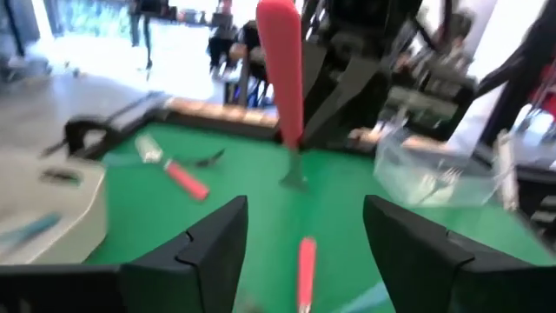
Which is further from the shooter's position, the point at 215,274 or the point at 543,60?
the point at 543,60

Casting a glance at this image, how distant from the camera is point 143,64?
4.361 m

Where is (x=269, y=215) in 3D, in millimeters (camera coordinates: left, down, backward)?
(16, 79, -399)

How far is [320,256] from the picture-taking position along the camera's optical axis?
13.47 inches

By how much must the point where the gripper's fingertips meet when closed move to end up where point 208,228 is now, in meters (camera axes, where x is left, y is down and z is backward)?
(0.030, 0.000, 0.033)

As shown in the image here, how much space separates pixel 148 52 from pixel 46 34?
149.2 cm

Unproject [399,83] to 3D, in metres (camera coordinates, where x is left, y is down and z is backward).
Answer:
(-0.089, -0.057, -0.211)

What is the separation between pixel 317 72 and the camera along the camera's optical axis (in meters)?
0.206

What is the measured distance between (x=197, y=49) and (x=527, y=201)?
14.802 ft

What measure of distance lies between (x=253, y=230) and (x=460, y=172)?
1.486 feet

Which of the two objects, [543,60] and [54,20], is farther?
[54,20]

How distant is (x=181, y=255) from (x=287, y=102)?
0.097 metres

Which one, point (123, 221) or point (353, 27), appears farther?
point (123, 221)

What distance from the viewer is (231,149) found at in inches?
22.13

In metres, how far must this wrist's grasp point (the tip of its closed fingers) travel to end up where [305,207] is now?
0.322

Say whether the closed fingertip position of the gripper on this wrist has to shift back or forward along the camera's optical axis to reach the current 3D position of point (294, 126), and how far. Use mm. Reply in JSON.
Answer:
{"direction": "forward", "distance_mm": 53}

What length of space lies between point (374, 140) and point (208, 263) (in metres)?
0.620

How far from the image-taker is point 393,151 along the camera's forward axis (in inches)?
18.59

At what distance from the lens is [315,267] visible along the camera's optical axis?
0.326 metres

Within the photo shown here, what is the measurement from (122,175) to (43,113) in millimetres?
2929

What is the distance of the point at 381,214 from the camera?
0.091m

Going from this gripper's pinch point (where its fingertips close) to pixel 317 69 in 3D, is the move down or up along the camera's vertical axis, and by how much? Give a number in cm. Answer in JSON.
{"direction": "up", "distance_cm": 8.6}

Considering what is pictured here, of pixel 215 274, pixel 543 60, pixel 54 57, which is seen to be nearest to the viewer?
pixel 215 274

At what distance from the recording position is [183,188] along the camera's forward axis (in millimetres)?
431

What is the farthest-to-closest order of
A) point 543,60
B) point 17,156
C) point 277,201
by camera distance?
1. point 543,60
2. point 277,201
3. point 17,156

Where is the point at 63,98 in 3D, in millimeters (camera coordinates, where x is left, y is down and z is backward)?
(2308, -645, -2960)

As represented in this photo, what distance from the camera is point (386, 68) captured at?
7.67 inches
